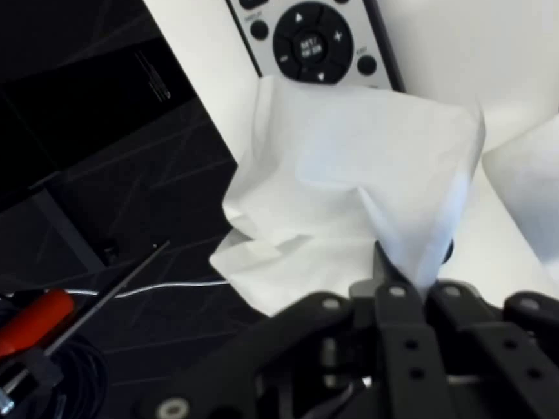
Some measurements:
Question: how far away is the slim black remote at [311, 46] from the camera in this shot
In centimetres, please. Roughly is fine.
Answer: Roughly 17 centimetres.

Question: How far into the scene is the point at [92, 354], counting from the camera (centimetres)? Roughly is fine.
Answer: Roughly 43 centimetres.

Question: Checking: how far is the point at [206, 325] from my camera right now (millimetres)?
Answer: Roughly 1451 millimetres.

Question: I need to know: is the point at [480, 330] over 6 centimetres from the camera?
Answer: Yes.

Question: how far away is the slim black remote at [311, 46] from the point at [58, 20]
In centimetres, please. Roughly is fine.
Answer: Roughly 116 centimetres.

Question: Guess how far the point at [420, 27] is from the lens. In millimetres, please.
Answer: Roughly 178 millimetres.

